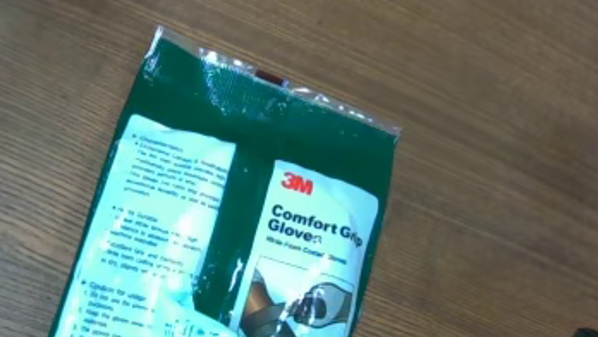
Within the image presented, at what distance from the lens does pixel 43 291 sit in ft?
0.772

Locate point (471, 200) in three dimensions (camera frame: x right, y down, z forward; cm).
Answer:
(9.7, 1.8, 31.6)

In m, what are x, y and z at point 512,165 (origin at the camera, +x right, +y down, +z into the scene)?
(0.125, -0.002, 0.330)

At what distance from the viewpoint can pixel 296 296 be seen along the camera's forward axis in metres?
0.257

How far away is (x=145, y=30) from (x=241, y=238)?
0.376 ft

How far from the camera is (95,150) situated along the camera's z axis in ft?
0.836

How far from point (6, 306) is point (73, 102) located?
0.095 m

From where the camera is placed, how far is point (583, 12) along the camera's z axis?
1.241 ft

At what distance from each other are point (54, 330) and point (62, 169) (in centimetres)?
7.0

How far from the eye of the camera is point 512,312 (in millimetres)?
309

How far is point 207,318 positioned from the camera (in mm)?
240

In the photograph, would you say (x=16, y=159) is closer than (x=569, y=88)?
Yes

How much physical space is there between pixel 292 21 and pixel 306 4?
0.014 metres

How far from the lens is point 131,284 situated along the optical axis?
23.6 cm

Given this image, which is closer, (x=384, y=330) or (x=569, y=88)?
(x=384, y=330)

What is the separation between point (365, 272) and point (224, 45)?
0.445ft

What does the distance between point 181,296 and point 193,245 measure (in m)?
0.023

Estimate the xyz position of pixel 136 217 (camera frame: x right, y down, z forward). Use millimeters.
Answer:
(-72, 22, 243)

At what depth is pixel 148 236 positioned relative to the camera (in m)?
0.242

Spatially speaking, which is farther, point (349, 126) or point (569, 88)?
point (569, 88)

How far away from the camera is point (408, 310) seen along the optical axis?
0.948 feet

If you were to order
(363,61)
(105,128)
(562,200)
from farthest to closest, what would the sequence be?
(562,200), (363,61), (105,128)

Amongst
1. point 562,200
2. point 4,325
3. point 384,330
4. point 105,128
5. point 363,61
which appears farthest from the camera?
point 562,200
